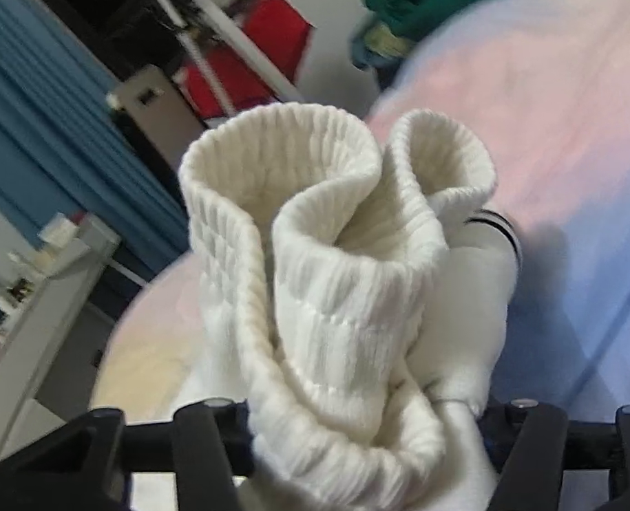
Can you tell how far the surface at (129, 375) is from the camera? About 59.0 cm
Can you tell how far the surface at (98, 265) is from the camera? About 191.5 cm
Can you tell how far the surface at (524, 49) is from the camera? About 43.0 cm
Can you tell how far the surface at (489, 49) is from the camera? About 46.6 cm
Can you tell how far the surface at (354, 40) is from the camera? About 155.4 cm
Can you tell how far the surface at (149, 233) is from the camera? About 215.8 cm
